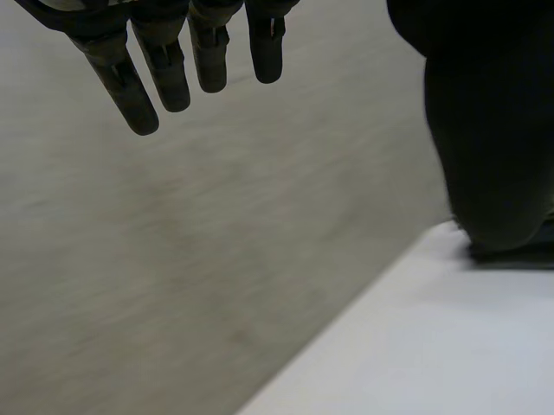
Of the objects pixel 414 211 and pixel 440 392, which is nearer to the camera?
pixel 440 392

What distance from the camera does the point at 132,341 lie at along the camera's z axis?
562 millimetres

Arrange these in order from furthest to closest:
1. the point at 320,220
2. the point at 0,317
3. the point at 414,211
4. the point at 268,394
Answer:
the point at 414,211
the point at 320,220
the point at 268,394
the point at 0,317

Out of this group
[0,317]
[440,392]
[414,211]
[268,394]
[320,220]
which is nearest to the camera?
[440,392]

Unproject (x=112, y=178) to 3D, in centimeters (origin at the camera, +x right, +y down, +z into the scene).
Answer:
(-29.0, -5.6, 59.4)

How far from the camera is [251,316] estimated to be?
0.665 metres

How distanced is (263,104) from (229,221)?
28.7cm

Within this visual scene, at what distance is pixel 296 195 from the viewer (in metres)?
0.766

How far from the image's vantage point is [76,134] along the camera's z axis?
579 mm

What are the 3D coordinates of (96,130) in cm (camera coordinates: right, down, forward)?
(-32.0, -14.0, 59.5)

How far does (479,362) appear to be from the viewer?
41.6 cm

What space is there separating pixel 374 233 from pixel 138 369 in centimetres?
59.7

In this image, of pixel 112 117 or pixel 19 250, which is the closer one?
pixel 19 250

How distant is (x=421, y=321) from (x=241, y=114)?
1.757 feet

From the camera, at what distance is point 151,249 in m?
0.602

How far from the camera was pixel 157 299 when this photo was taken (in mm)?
591

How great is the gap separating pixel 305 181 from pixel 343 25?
49.3 centimetres

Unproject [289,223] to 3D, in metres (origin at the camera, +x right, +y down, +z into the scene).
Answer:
(0.025, 0.029, 0.744)

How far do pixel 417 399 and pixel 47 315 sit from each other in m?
0.539

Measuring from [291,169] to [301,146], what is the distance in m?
0.066

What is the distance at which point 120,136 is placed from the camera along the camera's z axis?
61.3 cm

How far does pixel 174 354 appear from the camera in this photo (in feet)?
1.926

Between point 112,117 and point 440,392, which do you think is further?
point 112,117
